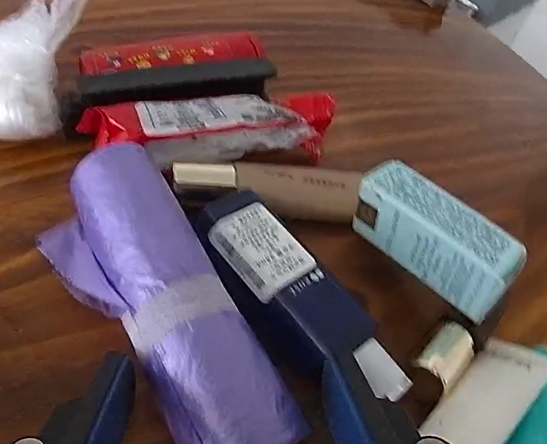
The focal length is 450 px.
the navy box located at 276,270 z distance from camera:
6 in.
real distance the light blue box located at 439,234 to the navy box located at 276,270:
2 in.
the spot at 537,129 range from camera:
13 in.
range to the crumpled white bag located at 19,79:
6 in.
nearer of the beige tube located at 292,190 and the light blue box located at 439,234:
The light blue box.
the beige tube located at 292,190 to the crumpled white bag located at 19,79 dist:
5 in.
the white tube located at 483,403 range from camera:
5 in.
